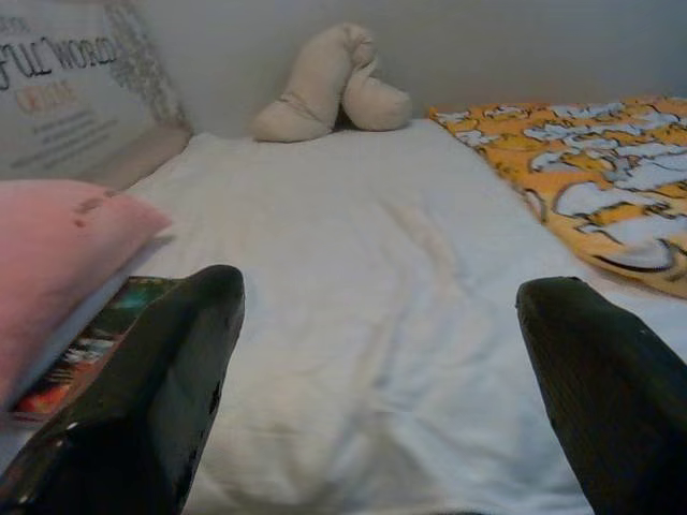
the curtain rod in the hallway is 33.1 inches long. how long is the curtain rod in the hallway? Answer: the curtain rod in the hallway is 33.1 inches long.
From this vantage point, how far off is the point at 468,253? Answer: 0.562 m
Need depth of the point at 440,119 from the camera. Answer: 1.333 m
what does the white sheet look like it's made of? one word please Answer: fabric
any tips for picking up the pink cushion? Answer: pinch a corner and lift gently
Can you tell me whether the white sheet at 354,247 or the point at 526,147 is closer to the camera? Answer: the white sheet at 354,247
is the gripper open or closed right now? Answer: it's wide open
